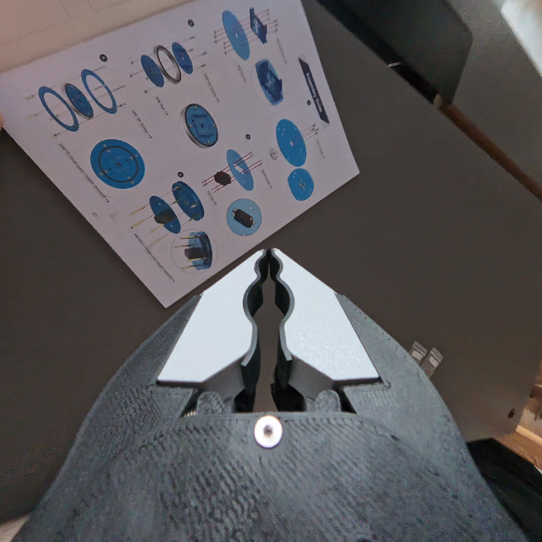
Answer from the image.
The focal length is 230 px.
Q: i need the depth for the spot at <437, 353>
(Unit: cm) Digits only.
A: 44.6
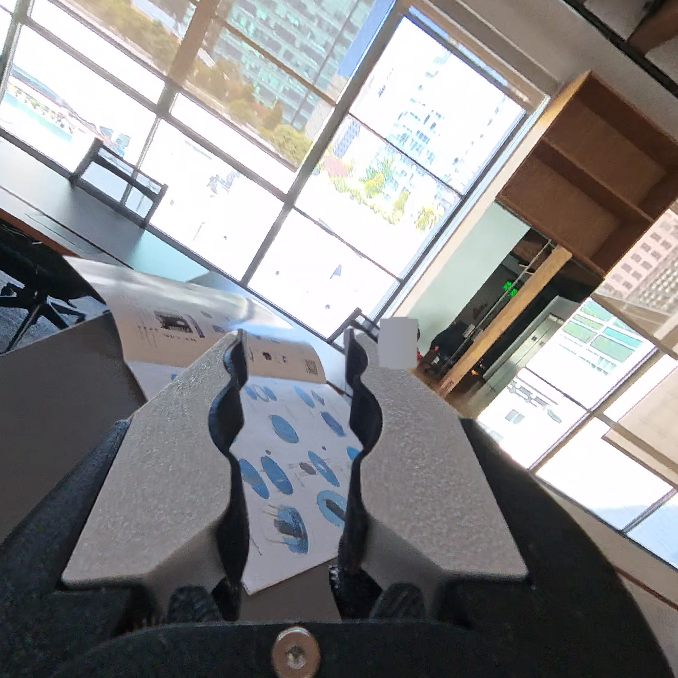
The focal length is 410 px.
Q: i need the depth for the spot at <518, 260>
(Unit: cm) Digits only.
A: 304.3
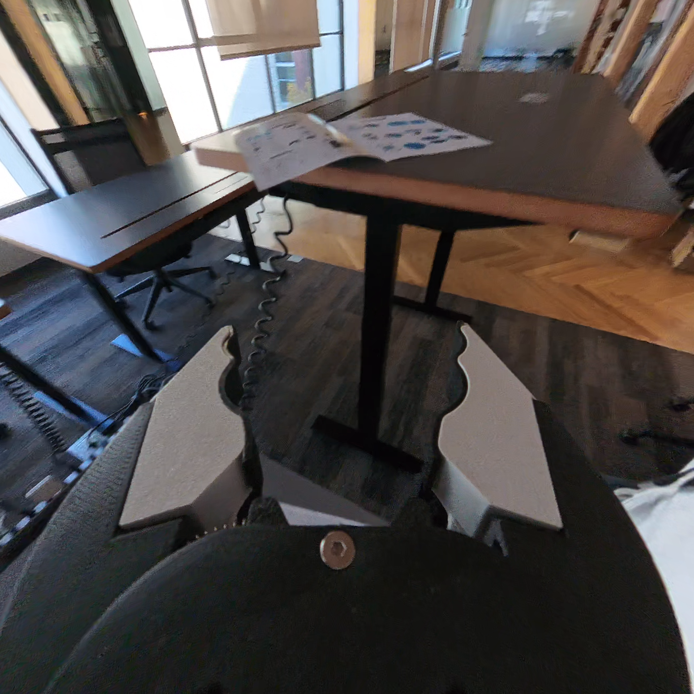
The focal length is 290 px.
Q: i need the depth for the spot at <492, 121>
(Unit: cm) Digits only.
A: 62.3
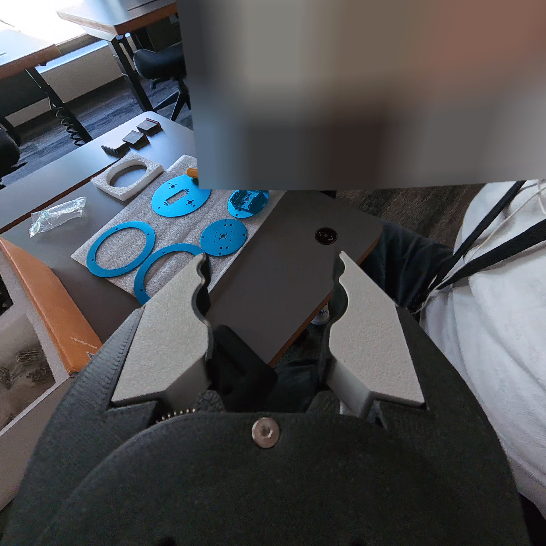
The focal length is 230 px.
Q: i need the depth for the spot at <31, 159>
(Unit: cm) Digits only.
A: 200.4
